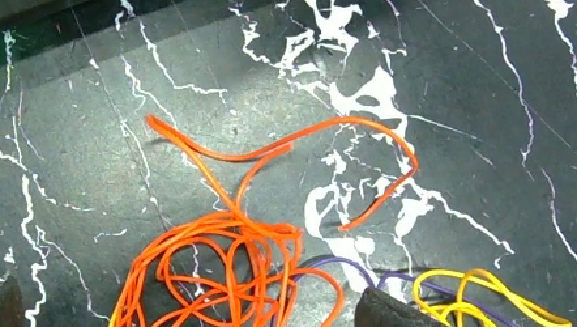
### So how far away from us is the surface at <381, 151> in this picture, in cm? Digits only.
24.5

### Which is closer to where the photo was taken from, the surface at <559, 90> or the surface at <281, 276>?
surface at <281, 276>

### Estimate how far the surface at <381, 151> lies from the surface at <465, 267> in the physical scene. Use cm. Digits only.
6.0

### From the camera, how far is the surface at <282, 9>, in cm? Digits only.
24.1

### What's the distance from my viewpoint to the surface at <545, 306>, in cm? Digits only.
25.4

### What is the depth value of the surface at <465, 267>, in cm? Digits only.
24.8

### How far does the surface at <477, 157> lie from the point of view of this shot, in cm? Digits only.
25.4

